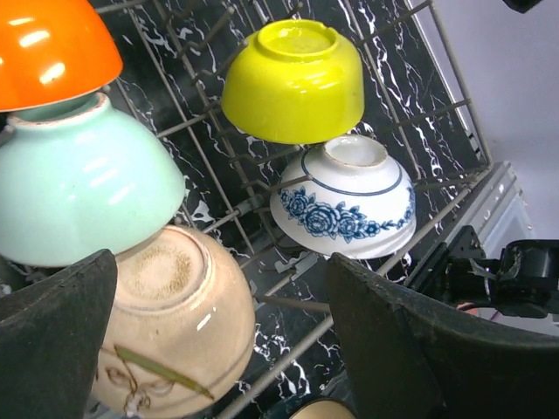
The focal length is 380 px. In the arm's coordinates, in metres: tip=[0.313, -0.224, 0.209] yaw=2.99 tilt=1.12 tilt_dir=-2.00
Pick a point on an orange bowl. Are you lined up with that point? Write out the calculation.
Orange bowl: pixel (4, 56)
Spot straight below the gripper: (159, 262)
Gap right in the picture ≈ -0.083 m
Gap up in the picture ≈ 0.098 m
Picture right, in the arm's axes = (cos(yaw), sin(yaw)) = (cos(2.99), sin(2.99)) = (-0.989, 0.151)
Picture up, in the arm's axes = (-sin(yaw), cos(yaw)) = (-0.151, -0.989)
Move = gap right * picture right + gap up * picture up = -0.083 * (-0.989, 0.151) + 0.098 * (-0.151, -0.989) = (0.067, -0.109) m
Goal = tip + move = (0.313, -0.224) + (0.067, -0.109) = (0.380, -0.333) m
Distance to move = sqrt(0.067^2 + (-0.109)^2) = 0.128 m
Lined up (within 0.02 m)? 0.128 >= 0.02, so no
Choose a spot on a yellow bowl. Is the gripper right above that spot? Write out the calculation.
Yellow bowl: pixel (293, 93)
Spot straight below the gripper: (159, 262)
Gap right in the picture ≈ 0.082 m
Gap up in the picture ≈ 0.113 m
Picture right, in the arm's axes = (cos(yaw), sin(yaw)) = (cos(2.99), sin(2.99)) = (-0.989, 0.151)
Picture up, in the arm's axes = (-sin(yaw), cos(yaw)) = (-0.151, -0.989)
Move = gap right * picture right + gap up * picture up = 0.082 * (-0.989, 0.151) + 0.113 * (-0.151, -0.989) = (-0.098, -0.099) m
Goal = tip + move = (0.313, -0.224) + (-0.098, -0.099) = (0.215, -0.323) m
Distance to move = sqrt((-0.098)^2 + (-0.099)^2) = 0.139 m
Lined up (within 0.02 m)? 0.139 >= 0.02, so no
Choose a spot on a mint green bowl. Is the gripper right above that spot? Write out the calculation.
Mint green bowl: pixel (86, 183)
Spot straight below the gripper: (159, 262)
Gap right in the picture ≈ -0.041 m
Gap up in the picture ≈ 0.038 m
Picture right, in the arm's axes = (cos(yaw), sin(yaw)) = (cos(2.99), sin(2.99)) = (-0.989, 0.151)
Picture up, in the arm's axes = (-sin(yaw), cos(yaw)) = (-0.151, -0.989)
Move = gap right * picture right + gap up * picture up = -0.041 * (-0.989, 0.151) + 0.038 * (-0.151, -0.989) = (0.035, -0.044) m
Goal = tip + move = (0.313, -0.224) + (0.035, -0.044) = (0.348, -0.268) m
Distance to move = sqrt(0.035^2 + (-0.044)^2) = 0.056 m
Lined up (within 0.02 m)? 0.056 >= 0.02, so no
